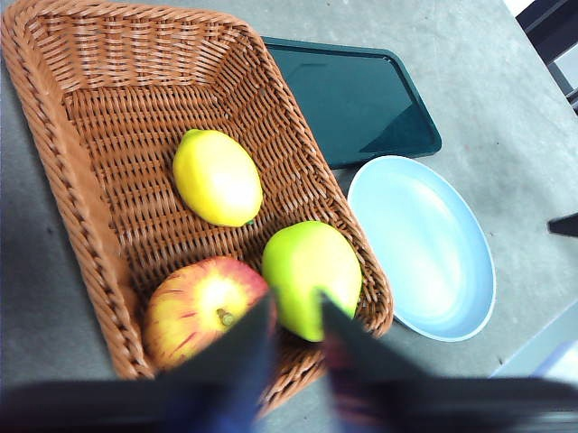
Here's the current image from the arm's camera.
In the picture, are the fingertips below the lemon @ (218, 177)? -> Yes
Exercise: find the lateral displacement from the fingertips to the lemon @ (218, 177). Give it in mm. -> Left by 53 mm
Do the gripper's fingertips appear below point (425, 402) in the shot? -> No
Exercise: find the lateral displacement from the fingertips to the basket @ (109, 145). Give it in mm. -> Left by 138 mm
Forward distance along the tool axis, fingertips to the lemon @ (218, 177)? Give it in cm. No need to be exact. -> About 16 cm
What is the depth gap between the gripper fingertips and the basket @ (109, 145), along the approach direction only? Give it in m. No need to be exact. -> About 0.19 m
